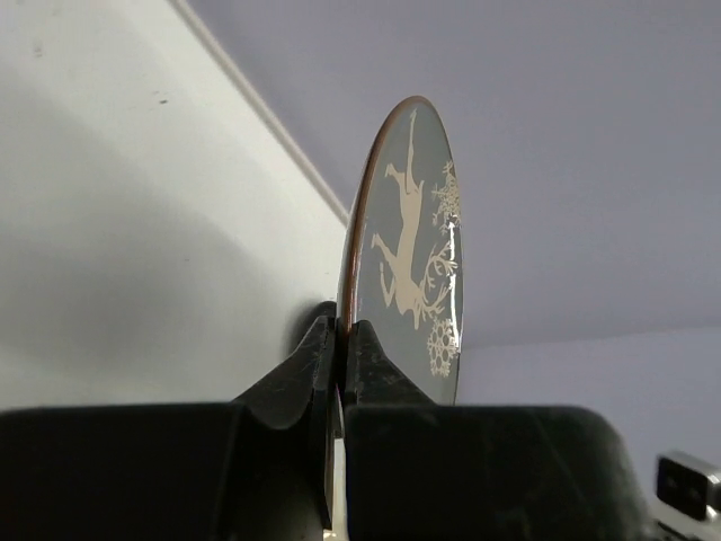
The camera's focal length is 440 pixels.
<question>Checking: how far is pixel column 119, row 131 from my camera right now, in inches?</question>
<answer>I'd estimate 11.6 inches.</answer>
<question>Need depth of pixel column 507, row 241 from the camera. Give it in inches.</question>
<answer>I'd estimate 27.4 inches.</answer>
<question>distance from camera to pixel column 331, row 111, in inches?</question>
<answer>Approximately 19.7 inches.</answer>
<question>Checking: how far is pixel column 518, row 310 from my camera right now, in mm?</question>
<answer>I'd estimate 898 millimetres.</answer>
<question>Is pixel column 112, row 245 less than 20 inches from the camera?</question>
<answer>Yep</answer>
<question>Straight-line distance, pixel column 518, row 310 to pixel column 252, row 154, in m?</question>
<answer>That's roughly 0.656 metres.</answer>
